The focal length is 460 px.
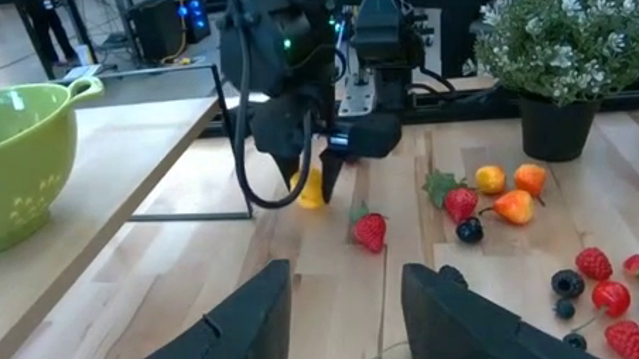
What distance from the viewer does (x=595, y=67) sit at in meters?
0.446

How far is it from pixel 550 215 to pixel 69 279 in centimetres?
43.5

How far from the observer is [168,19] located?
4.373 m

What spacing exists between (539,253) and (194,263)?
1.103 feet

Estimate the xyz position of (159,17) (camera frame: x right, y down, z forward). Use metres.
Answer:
(-1.488, -1.491, 4.237)

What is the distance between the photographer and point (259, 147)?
1.529ft

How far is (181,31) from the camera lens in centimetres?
457.7

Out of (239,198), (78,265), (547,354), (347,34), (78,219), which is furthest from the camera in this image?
(347,34)

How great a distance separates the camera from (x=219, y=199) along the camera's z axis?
570 millimetres

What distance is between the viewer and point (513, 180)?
53.1 centimetres

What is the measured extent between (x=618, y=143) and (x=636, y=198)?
12.4cm

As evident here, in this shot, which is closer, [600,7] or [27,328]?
[27,328]

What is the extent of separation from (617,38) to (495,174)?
0.543 feet

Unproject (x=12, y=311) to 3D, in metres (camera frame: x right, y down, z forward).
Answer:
(-0.154, 0.066, 0.220)

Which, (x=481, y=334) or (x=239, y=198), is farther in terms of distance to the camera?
(x=239, y=198)

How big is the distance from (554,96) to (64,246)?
17.98 inches

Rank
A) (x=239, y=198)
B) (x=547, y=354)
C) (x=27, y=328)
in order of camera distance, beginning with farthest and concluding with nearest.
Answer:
1. (x=239, y=198)
2. (x=27, y=328)
3. (x=547, y=354)

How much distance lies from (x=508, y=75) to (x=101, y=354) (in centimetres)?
48.3

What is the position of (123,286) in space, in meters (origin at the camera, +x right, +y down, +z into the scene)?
(-0.199, 0.108, 0.452)

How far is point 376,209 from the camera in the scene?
513 mm

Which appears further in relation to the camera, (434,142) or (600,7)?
(434,142)

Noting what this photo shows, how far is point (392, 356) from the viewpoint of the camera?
34.1 centimetres

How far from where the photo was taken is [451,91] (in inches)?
27.77
